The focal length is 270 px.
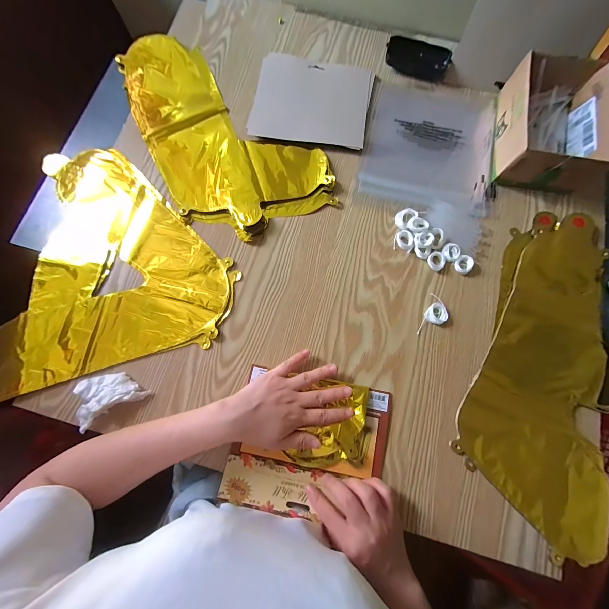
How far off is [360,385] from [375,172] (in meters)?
0.343

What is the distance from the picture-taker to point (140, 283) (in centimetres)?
40.1

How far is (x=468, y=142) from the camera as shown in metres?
0.462

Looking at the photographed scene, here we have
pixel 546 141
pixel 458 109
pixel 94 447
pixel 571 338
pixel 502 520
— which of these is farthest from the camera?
pixel 458 109

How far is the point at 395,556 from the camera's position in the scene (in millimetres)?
302

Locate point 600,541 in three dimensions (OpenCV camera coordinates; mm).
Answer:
(356, 285, 324)

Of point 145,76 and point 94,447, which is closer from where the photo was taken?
point 94,447

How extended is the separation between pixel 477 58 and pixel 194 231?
569 mm

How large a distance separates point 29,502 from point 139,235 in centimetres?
33.6

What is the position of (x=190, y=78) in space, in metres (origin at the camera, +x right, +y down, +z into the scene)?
(-0.208, -0.414, 0.493)

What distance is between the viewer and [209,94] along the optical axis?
48.3cm

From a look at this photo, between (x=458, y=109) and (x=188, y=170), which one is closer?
(x=188, y=170)

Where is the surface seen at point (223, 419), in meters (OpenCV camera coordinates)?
(-0.093, 0.133, 0.311)

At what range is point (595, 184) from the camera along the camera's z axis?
0.418m

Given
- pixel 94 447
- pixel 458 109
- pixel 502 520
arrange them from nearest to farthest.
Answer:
pixel 94 447 → pixel 502 520 → pixel 458 109

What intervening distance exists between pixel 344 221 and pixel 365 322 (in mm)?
164

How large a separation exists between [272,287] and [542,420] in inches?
16.15

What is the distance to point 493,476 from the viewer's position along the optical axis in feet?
1.122

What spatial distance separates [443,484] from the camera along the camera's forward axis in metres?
0.342

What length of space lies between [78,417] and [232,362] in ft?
0.669

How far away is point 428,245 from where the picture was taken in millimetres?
405

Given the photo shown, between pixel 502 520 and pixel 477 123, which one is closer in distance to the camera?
pixel 502 520

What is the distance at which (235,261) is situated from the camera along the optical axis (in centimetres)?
41.2
